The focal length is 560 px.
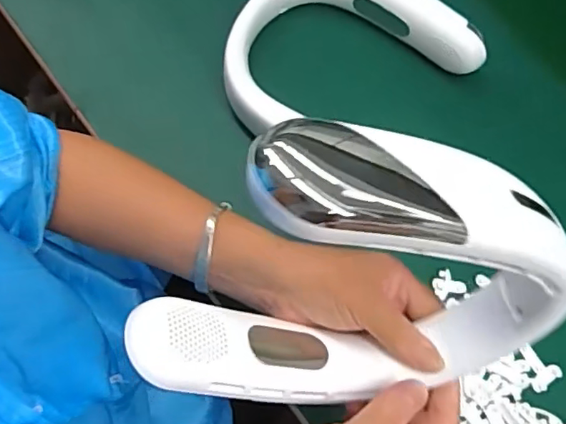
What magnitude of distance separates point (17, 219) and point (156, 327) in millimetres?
143

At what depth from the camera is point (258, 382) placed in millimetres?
322

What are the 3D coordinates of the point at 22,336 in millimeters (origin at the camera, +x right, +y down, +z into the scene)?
(-145, 69, 301)

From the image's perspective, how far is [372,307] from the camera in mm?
354

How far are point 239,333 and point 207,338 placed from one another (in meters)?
0.03

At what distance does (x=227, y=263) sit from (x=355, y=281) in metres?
0.09

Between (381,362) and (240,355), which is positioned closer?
(240,355)

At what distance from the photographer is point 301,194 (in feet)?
0.67

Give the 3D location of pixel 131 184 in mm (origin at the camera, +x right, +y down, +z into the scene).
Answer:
(-112, -20, 407)

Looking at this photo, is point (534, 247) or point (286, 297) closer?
point (534, 247)

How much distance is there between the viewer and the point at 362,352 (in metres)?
0.37

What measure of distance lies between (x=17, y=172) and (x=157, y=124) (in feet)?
1.81

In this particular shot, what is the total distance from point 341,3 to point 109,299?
352 mm

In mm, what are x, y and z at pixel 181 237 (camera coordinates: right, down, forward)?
(-72, 18, 390)

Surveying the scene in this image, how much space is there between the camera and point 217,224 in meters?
0.39

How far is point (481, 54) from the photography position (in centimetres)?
52.2

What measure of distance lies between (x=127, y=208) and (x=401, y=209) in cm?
24.2

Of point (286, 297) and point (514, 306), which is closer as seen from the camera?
point (514, 306)

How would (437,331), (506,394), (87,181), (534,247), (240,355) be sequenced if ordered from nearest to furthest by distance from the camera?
(534,247)
(240,355)
(437,331)
(87,181)
(506,394)

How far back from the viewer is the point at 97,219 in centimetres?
40.9

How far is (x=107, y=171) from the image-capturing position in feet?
1.36

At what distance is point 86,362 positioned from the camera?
13.66 inches

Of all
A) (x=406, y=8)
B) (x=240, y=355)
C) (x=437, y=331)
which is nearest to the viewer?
(x=240, y=355)
